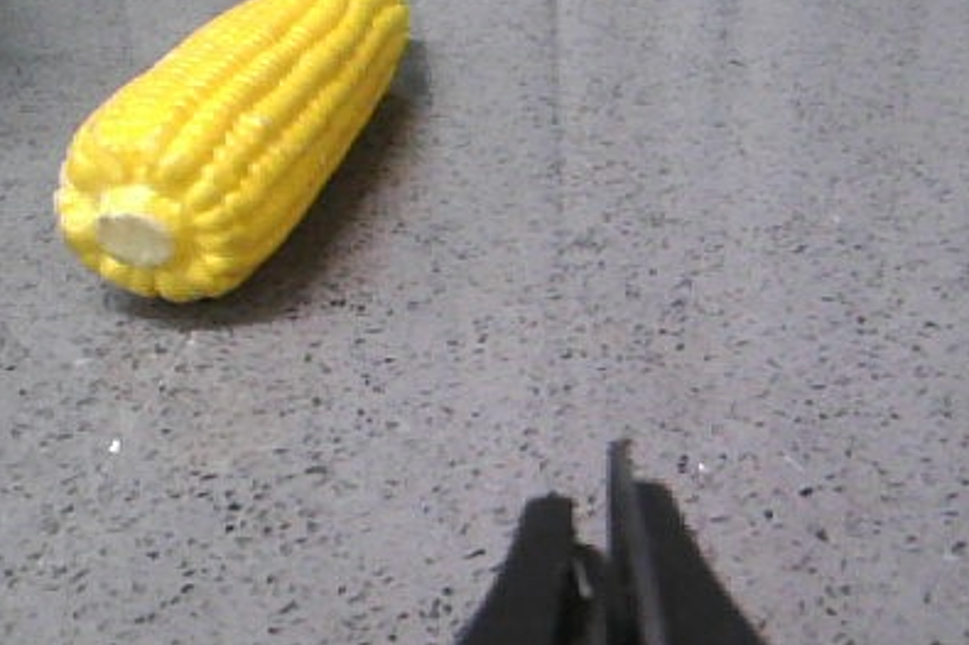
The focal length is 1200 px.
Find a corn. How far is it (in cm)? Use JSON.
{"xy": [190, 172], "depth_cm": 25.9}
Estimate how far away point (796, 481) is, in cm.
22.9
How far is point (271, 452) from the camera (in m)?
0.24
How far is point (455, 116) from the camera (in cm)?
37.9
